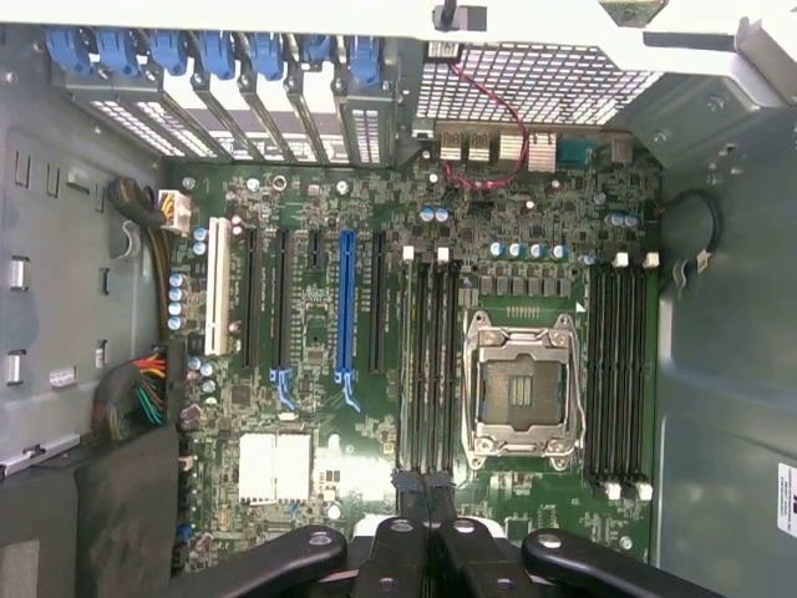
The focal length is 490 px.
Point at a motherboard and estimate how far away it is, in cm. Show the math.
Position in the image: (380, 323)
Endpoints: (188, 364), (653, 353)
Size in the image = √((653 - 188)² + (364 - 353)²) = 465 px
Real size ≈ 30.7 cm
Distance = focal length · real size / size in the image = 490 · 30.7 / 465 = 32.4 cm
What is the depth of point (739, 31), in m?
0.192
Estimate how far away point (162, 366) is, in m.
0.296
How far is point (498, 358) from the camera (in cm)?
31.8
